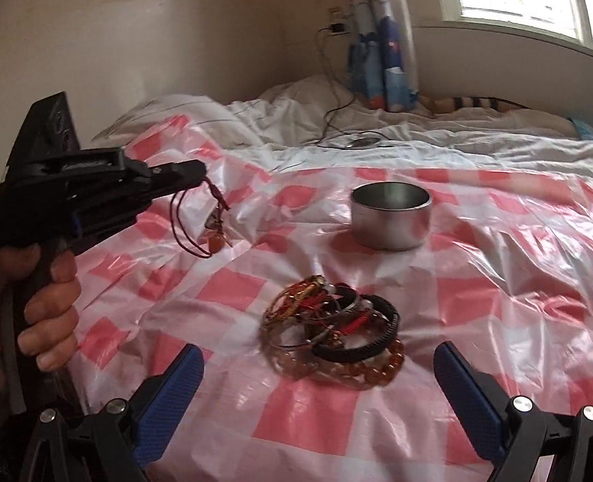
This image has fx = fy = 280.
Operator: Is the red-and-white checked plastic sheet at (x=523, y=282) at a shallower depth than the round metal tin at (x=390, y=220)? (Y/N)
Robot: Y
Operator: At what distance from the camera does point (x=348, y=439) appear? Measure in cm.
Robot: 12.7
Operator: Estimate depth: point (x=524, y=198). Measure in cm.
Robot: 33.6
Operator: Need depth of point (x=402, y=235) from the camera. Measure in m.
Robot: 0.290
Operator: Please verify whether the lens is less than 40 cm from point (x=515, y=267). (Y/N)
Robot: Y
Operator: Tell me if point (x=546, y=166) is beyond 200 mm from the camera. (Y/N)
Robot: Y
